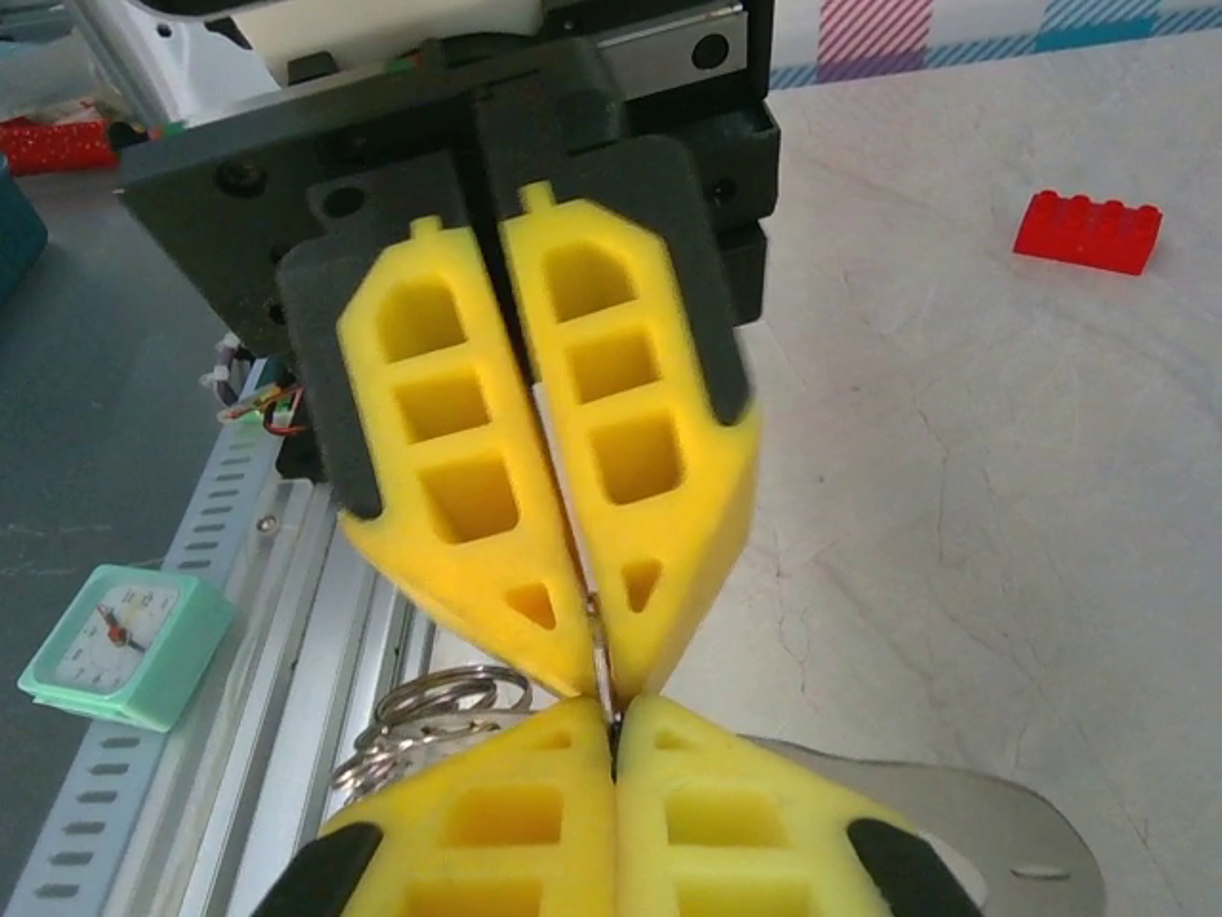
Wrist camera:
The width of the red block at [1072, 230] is 3.2 centimetres.
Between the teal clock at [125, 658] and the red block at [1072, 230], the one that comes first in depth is the teal clock.
